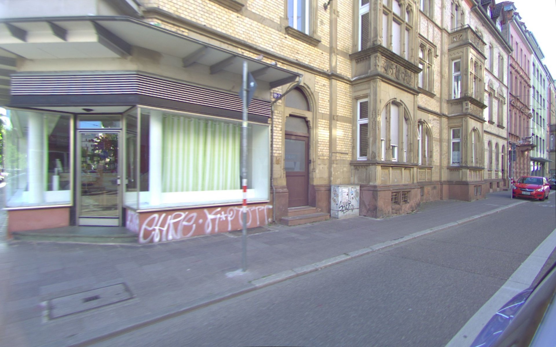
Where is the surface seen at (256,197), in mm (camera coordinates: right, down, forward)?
(-463, 705, 7572)

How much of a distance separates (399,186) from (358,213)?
6.22 feet

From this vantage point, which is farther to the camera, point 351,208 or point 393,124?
point 393,124

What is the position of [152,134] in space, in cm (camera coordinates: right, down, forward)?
(-259, -73, 610)

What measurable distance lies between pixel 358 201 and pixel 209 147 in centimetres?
531

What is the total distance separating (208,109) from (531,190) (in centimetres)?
2087

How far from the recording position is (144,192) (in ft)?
22.0

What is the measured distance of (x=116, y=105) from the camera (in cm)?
592

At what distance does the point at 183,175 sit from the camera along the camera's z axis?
6.89m

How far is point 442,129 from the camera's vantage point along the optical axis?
52.0ft

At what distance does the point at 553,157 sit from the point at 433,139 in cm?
3596

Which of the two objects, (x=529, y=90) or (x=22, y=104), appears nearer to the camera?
(x=22, y=104)

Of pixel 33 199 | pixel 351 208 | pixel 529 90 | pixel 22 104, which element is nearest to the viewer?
pixel 22 104

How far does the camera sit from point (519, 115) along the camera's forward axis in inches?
1148

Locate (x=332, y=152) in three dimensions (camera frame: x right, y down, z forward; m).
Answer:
(1.91, -0.56, 9.53)

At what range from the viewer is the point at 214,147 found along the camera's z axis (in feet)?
24.4

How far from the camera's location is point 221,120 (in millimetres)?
7766

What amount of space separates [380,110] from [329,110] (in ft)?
5.67

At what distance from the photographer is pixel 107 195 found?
39.4ft

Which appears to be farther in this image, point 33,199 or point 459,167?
point 459,167

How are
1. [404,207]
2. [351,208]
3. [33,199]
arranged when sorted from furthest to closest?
[404,207] > [351,208] > [33,199]

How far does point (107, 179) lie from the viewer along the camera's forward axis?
476 inches

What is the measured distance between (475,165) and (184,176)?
16.1 m
